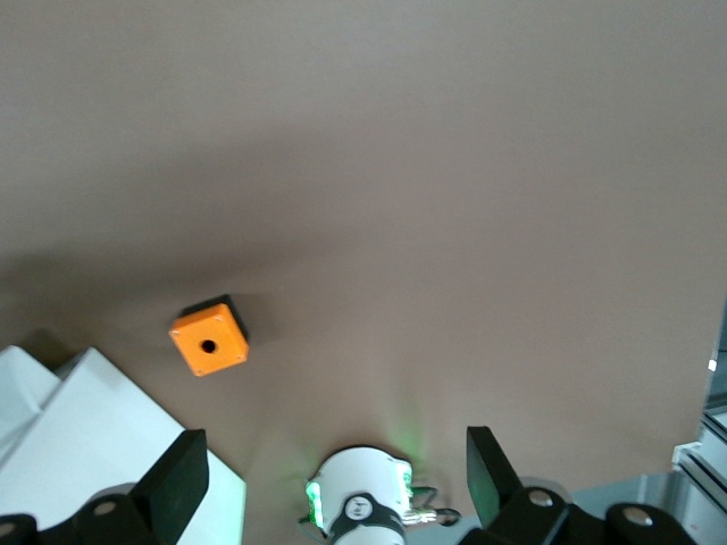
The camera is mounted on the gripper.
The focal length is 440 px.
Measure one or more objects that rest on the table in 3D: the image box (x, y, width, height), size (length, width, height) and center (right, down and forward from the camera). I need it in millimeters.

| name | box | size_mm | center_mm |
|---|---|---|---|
| orange cube | [169, 295, 80, 81] | [84, 83, 64] | [-206, 79, 608] |

